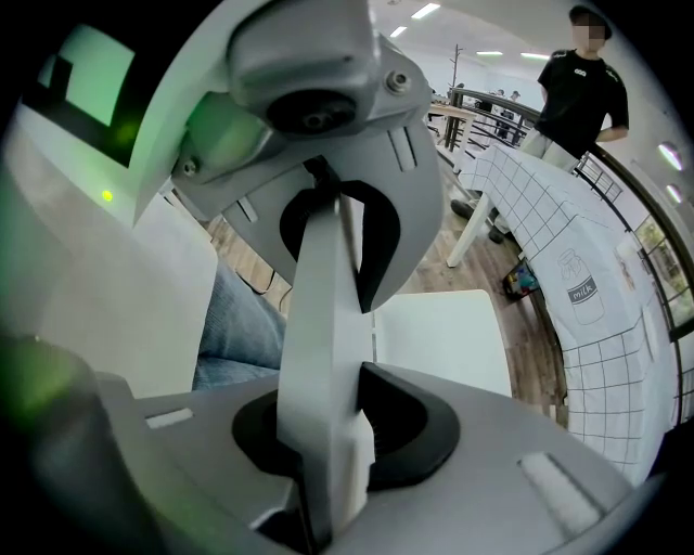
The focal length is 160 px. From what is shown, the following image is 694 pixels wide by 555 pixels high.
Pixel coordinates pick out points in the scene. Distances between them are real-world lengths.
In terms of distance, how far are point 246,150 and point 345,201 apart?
0.07m

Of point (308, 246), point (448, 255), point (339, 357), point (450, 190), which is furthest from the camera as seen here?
point (450, 190)

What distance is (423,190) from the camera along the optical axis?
0.178 ft

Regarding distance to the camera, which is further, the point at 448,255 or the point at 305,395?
the point at 448,255

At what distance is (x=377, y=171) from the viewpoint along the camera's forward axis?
0.05 meters

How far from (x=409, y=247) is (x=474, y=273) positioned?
1.17 meters

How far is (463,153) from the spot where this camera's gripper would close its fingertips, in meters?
2.44

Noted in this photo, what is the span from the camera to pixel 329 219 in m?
0.09

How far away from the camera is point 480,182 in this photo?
50.2cm

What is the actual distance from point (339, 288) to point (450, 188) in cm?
196.2

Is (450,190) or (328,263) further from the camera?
(450,190)

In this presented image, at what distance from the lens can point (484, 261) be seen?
95.7cm

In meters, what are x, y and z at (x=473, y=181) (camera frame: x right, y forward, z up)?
(0.515, 0.512, 0.411)

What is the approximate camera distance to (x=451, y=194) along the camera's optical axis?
1342 mm

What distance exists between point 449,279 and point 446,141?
2371 mm

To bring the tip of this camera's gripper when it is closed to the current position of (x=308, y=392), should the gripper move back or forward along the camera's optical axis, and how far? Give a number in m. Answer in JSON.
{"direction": "back", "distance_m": 0.059}

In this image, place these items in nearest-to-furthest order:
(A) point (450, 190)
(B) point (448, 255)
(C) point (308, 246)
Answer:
(C) point (308, 246) → (B) point (448, 255) → (A) point (450, 190)

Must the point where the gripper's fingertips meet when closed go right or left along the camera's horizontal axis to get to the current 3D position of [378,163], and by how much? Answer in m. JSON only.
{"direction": "right", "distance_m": 0.018}

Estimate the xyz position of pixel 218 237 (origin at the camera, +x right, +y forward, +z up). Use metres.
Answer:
(-1.369, 1.435, 0.462)

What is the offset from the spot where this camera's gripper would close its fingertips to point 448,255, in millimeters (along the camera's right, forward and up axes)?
(695, 905, 233)

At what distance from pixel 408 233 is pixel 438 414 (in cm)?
7.0

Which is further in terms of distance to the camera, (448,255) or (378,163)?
(448,255)

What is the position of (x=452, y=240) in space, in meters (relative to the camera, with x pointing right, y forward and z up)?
(0.774, 1.070, 0.307)

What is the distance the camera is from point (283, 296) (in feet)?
3.34

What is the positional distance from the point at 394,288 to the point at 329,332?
0.176 feet

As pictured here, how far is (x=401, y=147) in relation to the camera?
0.04 meters

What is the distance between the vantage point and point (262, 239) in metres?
0.07
